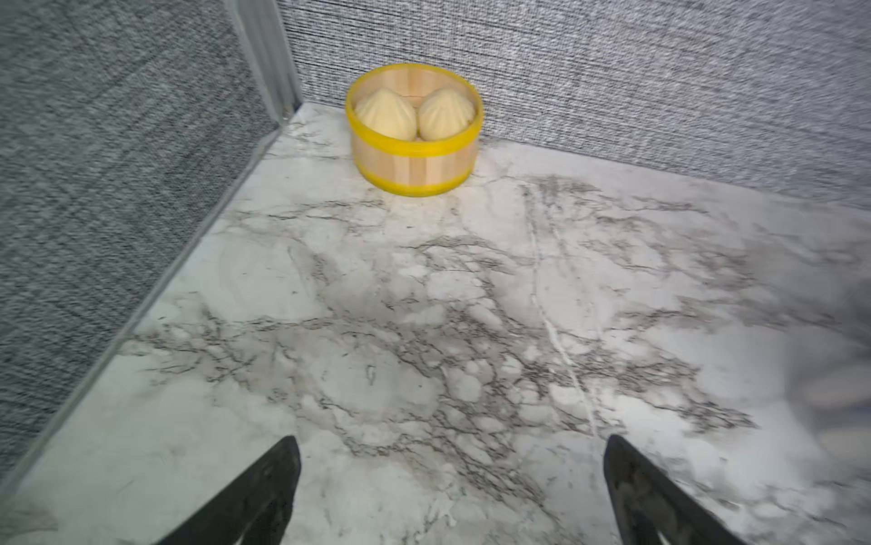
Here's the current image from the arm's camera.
8 inches: is the basket at (413, 169) wider than that? Write 1 for yes and 0 for no.

0

Quick one: depth of the basket at (413, 169) (inches)?

~12.9 inches

